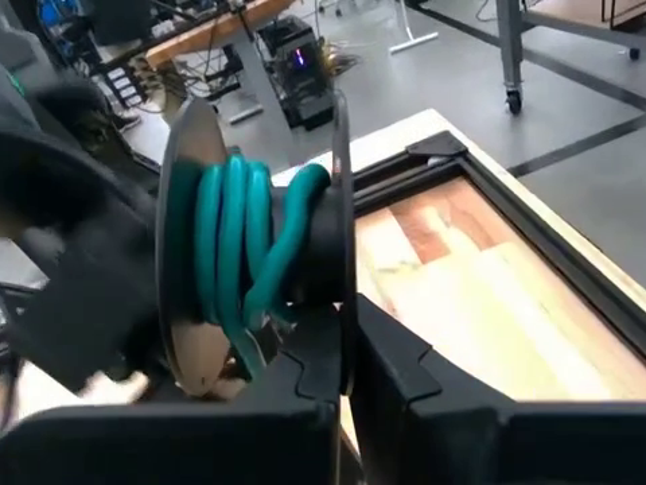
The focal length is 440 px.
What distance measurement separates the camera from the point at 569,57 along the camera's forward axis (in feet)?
7.407

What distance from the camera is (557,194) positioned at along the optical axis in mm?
1579

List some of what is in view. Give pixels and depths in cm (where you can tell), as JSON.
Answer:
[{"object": "teal-green cord", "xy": [238, 243]}, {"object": "small reel", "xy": [185, 291], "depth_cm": 9.7}]

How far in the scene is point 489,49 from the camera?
8.733ft

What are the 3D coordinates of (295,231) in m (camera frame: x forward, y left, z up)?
(0.101, 0.007, 0.003)

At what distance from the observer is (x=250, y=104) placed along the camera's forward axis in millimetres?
3099

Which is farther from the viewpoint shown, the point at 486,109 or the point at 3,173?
the point at 486,109

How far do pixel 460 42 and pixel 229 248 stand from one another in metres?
3.209

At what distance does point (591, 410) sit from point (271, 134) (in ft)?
9.062

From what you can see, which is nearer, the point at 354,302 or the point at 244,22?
the point at 354,302

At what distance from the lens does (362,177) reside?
596mm

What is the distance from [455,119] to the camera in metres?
2.187

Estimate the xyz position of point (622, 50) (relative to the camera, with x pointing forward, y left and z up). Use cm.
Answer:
(213.4, -141.9, 91.1)

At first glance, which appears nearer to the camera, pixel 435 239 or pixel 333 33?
pixel 435 239

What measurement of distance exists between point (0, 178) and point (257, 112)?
10.062 ft

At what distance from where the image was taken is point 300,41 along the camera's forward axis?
2435 mm

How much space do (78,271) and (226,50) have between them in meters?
1.973

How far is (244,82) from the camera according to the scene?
2.041m
